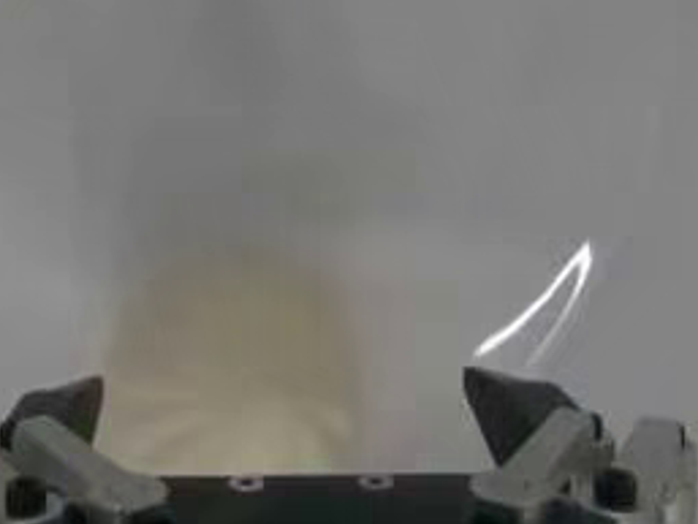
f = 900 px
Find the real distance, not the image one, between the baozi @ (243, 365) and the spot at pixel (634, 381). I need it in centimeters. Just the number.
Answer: 16.3
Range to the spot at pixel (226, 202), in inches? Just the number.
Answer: 10.9
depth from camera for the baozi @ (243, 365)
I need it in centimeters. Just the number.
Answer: 29.1
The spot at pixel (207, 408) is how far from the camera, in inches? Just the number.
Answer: 11.3
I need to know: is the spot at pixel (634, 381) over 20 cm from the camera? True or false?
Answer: true
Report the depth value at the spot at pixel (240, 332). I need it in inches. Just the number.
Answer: 11.4
